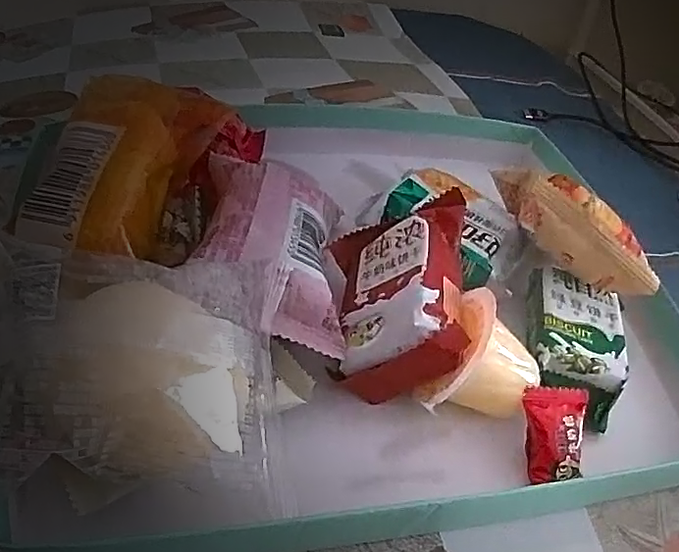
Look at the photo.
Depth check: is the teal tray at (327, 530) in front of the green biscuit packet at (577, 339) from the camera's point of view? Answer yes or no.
Yes.
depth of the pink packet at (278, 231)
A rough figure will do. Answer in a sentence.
The photo places the pink packet at (278, 231) at a depth of 21 cm.
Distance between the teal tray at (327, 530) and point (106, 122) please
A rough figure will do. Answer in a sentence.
A string stretched from the teal tray at (327, 530) to point (106, 122) would measure 16 cm.
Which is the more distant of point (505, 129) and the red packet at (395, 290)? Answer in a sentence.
Of the pair point (505, 129) and the red packet at (395, 290), the one farther out is point (505, 129).
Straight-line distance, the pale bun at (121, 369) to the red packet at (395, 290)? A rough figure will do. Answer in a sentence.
The 3D distance between the pale bun at (121, 369) and the red packet at (395, 290) comes to 11 cm.
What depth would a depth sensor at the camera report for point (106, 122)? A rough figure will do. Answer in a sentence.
The camera depth at point (106, 122) is 21 cm.
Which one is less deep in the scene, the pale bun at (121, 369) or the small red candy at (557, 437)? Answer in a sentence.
Looking at the pale bun at (121, 369) and the small red candy at (557, 437), what sits nearer the lens is the pale bun.
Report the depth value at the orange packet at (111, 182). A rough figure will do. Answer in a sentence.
Seen from the camera, the orange packet at (111, 182) lies at a depth of 20 cm.
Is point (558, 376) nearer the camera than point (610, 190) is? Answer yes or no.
Yes.
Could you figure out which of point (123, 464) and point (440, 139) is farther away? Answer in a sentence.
Out of point (123, 464) and point (440, 139), the one further from the camera is point (440, 139).
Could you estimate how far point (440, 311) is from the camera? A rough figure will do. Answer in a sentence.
Seen from the camera, point (440, 311) lies at a depth of 21 cm.
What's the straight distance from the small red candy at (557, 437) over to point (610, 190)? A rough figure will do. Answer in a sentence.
The 3D distance between the small red candy at (557, 437) and point (610, 190) comes to 27 cm.
